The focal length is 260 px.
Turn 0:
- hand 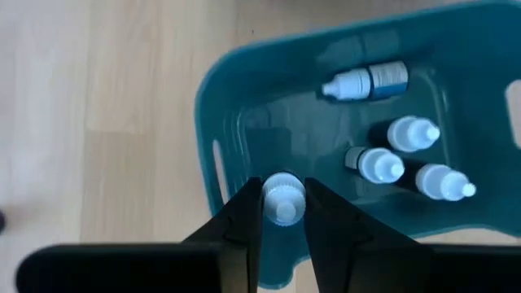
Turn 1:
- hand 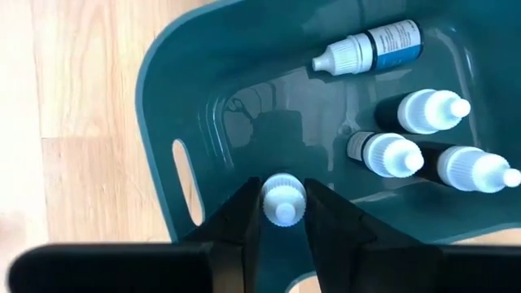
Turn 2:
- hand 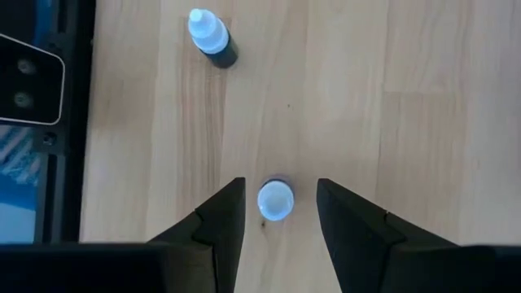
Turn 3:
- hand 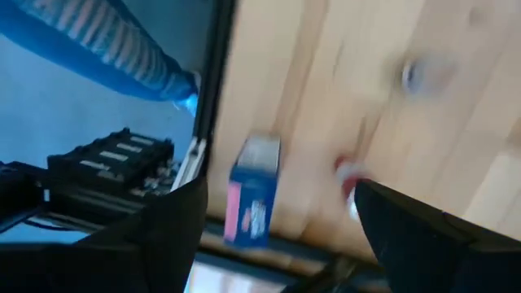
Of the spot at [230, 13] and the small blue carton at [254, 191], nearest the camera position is the small blue carton at [254, 191].
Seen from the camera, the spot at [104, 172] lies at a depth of 39.3 centimeters.
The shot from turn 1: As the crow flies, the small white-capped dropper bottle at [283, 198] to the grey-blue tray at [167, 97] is 5.5 centimeters.
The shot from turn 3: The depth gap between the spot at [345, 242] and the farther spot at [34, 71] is 88.2 centimeters.
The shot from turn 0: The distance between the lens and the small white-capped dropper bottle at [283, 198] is 9.1 centimeters.
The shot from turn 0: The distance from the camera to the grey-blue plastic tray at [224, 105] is 13.8 centimeters.
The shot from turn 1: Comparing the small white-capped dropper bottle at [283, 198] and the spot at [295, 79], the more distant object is the spot at [295, 79].
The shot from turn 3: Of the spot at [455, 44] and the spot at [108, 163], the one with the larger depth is the spot at [108, 163].
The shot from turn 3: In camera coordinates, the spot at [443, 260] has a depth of 6.2 centimeters.
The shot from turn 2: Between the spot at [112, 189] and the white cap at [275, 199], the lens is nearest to the white cap at [275, 199].
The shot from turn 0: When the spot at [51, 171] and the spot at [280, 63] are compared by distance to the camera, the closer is the spot at [280, 63].
